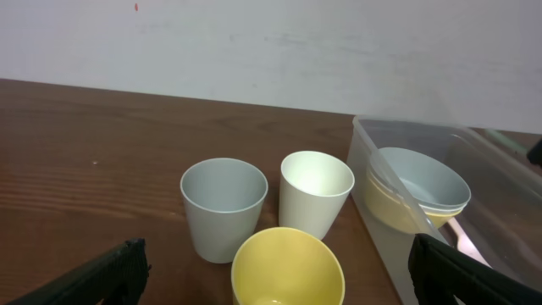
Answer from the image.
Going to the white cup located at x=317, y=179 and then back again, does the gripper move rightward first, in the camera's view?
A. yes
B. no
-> A
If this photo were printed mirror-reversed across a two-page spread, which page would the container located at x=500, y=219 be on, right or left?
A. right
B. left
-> B
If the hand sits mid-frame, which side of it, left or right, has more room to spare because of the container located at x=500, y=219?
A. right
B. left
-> B
